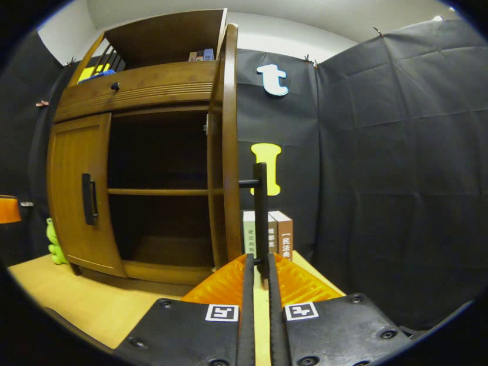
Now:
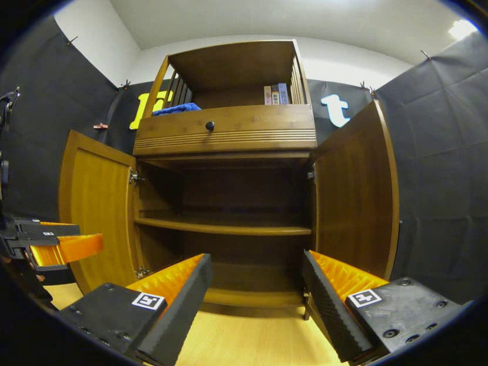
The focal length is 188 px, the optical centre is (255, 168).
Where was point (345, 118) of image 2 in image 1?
[281, 87]
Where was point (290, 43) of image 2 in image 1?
[219, 11]
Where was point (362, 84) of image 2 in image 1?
[306, 57]
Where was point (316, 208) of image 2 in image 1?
[208, 163]
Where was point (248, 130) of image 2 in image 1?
[148, 87]
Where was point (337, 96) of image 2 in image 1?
[275, 65]
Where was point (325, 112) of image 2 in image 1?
[259, 80]
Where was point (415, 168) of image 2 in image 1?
[354, 139]
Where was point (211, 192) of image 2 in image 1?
[130, 161]
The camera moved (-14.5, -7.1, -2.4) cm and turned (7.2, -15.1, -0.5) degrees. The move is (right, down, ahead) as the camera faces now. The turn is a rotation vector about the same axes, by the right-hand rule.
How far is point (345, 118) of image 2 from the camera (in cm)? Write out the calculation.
Same point in image 1: (281, 87)
Lens distortion: too large to triangulate
Depth by eye ≈ 113.4 cm
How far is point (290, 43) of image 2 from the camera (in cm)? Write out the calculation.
Same point in image 1: (219, 11)
Lens distortion: too large to triangulate
Depth by eye ≈ 65.9 cm
